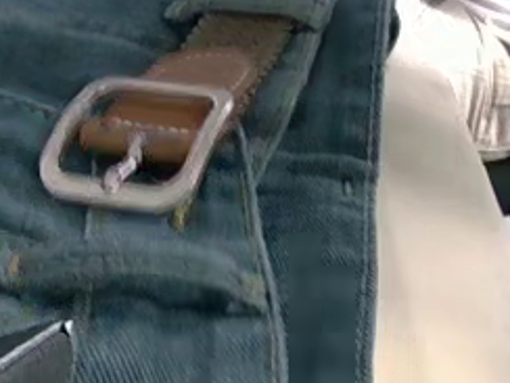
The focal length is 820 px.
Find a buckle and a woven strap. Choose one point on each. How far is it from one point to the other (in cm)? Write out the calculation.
Buckle: at (109, 193), depth ≈ 19.3 cm
Woven strap: at (235, 47), depth ≈ 24.3 cm
Difference in the image plane ≈ 5.6 cm
Depth difference = 24.3 − 19.3 = 5.0 cm
Distance = √(difference in the image plane² + depth difference²) = √(5.6² + 5.0²) = 7.5 cm
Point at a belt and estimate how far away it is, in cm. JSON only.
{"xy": [166, 116], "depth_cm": 21.5}
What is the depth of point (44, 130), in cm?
20.7
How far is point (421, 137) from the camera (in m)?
0.317
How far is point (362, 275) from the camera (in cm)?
19.9
